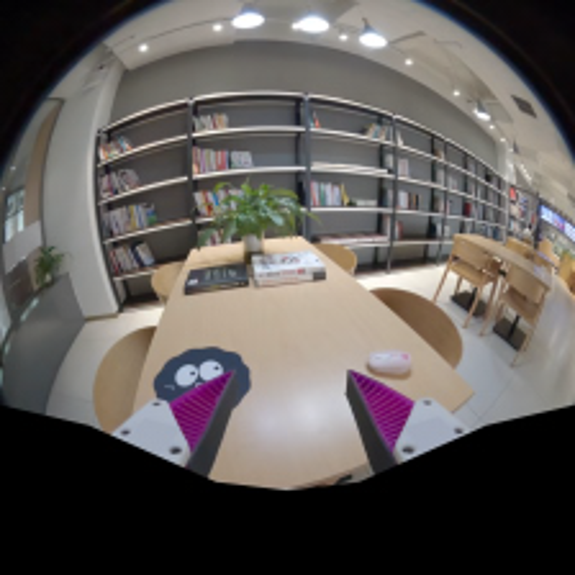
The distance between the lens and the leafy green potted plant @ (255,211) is 890 millimetres.
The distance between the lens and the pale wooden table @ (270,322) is 617 millimetres.
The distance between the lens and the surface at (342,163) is 2275 millimetres.
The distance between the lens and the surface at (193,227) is 1922 millimetres.
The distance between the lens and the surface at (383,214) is 2609 millimetres.
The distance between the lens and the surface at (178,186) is 1994 millimetres.
